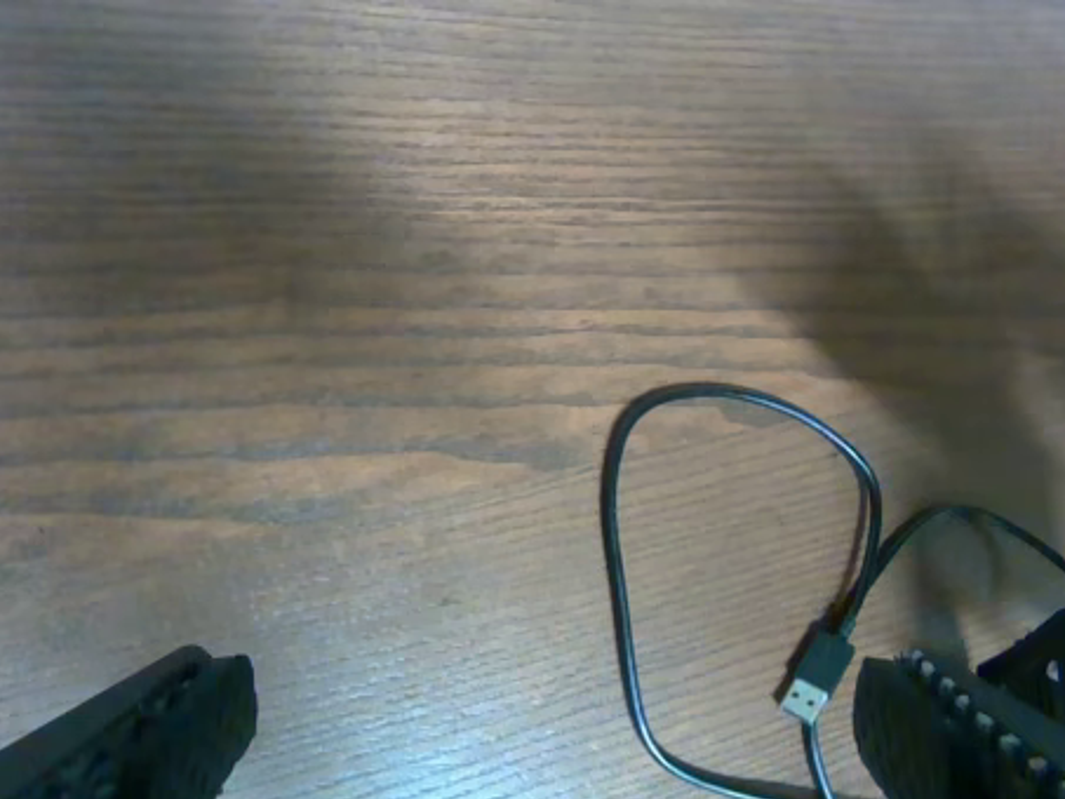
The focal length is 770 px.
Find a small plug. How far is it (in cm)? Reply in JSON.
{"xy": [824, 661], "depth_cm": 28.3}
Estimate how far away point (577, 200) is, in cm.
28.3
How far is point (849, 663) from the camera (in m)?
0.29
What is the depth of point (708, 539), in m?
0.28
